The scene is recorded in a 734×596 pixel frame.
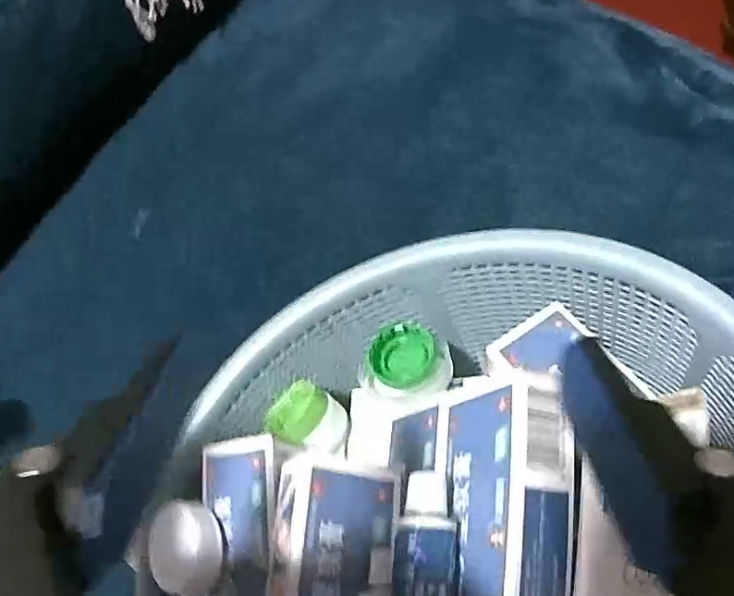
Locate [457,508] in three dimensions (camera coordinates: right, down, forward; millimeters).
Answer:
(25, 61, 154)

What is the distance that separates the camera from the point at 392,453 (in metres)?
0.197

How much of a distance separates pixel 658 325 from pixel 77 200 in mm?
524

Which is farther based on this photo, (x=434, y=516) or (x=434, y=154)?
(x=434, y=154)

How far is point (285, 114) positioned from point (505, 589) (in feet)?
1.301

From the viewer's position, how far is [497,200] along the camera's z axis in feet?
1.024

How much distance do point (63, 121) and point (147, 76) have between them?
0.344 ft

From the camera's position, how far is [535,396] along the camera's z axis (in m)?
0.155

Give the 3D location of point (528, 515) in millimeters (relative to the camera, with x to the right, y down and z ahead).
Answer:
(42, 59, 139)

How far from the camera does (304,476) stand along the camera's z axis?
17.6 centimetres

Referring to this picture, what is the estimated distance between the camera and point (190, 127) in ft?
1.614

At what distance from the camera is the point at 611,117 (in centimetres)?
30.2

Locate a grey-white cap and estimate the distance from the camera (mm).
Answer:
(185,546), 192 mm

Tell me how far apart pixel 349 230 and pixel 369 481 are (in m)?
0.198

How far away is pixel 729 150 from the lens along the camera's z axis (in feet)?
0.846

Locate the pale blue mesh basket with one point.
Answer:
(563, 263)

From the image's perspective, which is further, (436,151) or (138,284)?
(138,284)

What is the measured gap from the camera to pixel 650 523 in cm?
7.3

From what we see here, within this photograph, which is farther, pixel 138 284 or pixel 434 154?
pixel 138 284
